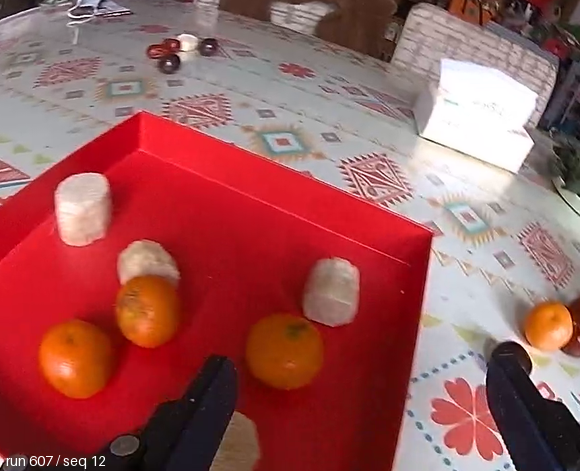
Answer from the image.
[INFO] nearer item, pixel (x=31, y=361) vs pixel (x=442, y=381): pixel (x=31, y=361)
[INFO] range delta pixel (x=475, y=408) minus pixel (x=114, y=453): 13 centimeters
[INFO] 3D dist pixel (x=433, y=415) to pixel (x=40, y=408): 20 centimeters
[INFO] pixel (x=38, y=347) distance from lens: 17 centimeters
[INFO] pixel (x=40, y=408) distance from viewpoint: 15 centimeters
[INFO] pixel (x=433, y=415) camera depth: 20 centimeters
